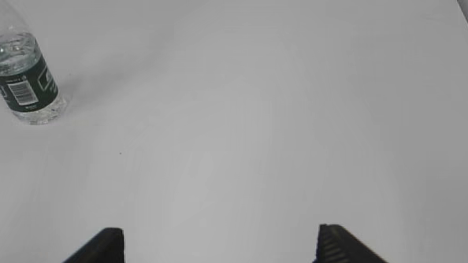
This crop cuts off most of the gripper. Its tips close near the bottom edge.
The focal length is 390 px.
Advance the TCP 6 in along its approach direction: would it remain short of the bottle?
=> yes
Tell me whether the bottle sits left of the fingers.
=> yes
